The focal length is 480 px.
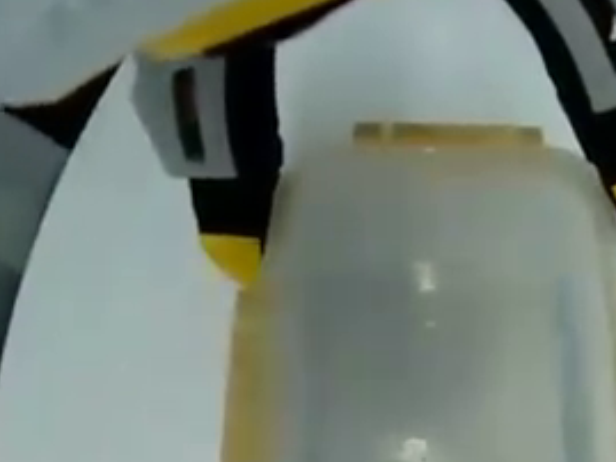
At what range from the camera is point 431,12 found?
32.1 centimetres

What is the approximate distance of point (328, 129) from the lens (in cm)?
26.5

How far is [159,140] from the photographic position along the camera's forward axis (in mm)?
128

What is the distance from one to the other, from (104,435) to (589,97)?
0.743 ft

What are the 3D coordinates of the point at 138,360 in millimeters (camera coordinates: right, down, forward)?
(-83, 55, 214)

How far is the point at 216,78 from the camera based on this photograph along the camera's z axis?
11.4cm

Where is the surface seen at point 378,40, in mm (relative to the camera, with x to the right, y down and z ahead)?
(39, -131, 308)

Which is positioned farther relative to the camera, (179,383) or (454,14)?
(454,14)

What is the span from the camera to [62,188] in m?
0.298

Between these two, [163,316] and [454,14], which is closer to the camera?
[163,316]

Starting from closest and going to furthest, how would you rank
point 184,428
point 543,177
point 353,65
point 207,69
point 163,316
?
point 207,69 < point 543,177 < point 184,428 < point 163,316 < point 353,65

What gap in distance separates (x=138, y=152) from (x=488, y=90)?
0.214 metres

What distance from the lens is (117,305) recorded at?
0.233 metres

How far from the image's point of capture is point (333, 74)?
11.57 inches

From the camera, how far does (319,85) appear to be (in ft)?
0.949

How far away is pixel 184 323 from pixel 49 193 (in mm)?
173

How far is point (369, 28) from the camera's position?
0.319 m

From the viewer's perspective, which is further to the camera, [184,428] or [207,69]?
[184,428]

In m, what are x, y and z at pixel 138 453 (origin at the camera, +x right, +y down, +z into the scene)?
(-0.081, 0.091, 0.189)

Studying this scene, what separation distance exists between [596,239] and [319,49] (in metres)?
0.235

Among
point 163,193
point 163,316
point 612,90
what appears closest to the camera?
point 612,90

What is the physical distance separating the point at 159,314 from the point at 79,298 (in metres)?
0.058

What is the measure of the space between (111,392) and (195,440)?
5.4 cm
